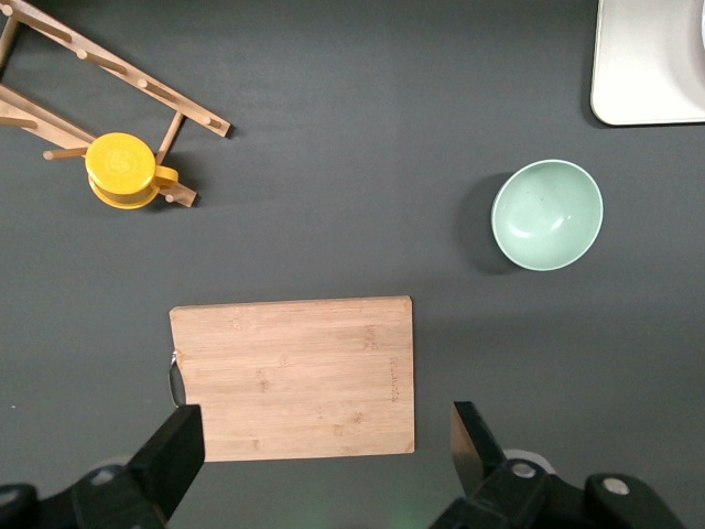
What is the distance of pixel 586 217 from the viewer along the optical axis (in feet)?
1.722

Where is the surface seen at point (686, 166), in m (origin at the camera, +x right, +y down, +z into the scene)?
(0.432, -0.133, 0.553)

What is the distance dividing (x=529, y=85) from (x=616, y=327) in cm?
35.5

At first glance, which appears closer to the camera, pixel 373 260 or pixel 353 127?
pixel 353 127

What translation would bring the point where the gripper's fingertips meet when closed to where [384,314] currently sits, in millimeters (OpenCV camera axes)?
(50, -1, 416)

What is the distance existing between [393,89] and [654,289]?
44.9cm

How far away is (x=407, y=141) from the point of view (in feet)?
1.788

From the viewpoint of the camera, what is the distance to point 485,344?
1.983 ft

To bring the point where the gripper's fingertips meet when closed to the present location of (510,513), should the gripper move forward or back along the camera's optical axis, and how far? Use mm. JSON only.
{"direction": "back", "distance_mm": 80}

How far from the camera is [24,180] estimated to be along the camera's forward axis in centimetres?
55.3

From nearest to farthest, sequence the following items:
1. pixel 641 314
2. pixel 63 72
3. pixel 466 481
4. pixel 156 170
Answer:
pixel 466 481 → pixel 156 170 → pixel 63 72 → pixel 641 314

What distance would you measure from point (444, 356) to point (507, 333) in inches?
3.70

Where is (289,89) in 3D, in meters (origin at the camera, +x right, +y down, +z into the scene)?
(-0.083, -0.224, 0.531)

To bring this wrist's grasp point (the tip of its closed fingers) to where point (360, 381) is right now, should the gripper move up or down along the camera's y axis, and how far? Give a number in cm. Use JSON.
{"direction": "down", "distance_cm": 9.6}

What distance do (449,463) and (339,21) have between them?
2.071 ft

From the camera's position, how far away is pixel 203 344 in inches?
23.21

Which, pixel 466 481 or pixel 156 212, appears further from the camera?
pixel 156 212

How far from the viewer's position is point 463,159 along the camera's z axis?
0.550m

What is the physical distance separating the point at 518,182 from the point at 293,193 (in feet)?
0.944

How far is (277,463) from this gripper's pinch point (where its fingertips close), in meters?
0.545

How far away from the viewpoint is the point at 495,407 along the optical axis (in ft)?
2.053

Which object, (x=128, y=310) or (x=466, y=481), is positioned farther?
(x=128, y=310)

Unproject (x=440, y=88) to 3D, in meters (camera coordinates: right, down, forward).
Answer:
(0.105, -0.225, 0.531)

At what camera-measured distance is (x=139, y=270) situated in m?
0.580

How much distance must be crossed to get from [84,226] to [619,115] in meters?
0.710

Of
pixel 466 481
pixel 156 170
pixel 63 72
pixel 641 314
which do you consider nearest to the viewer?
pixel 466 481

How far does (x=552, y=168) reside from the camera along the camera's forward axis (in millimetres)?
516
